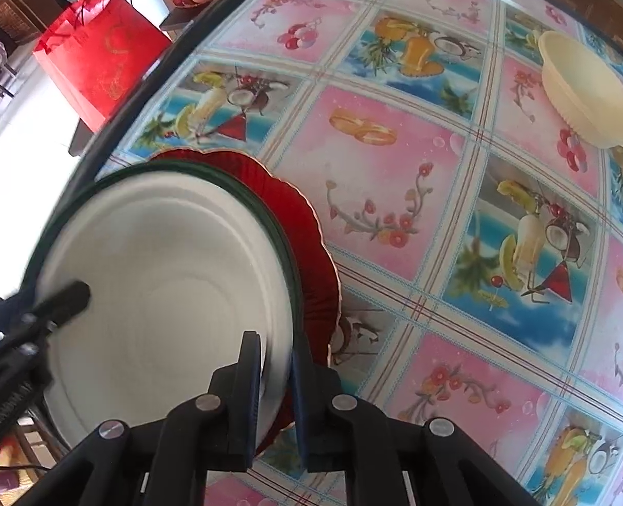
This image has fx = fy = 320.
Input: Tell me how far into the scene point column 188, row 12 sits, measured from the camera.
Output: ~27.5 inches
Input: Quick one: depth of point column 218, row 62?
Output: ~10.6 inches
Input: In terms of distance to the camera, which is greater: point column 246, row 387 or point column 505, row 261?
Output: point column 505, row 261
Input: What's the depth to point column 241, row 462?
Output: ~2.5 inches
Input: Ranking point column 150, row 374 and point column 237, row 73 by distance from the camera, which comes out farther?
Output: point column 237, row 73
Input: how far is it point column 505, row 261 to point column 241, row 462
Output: ~8.2 inches
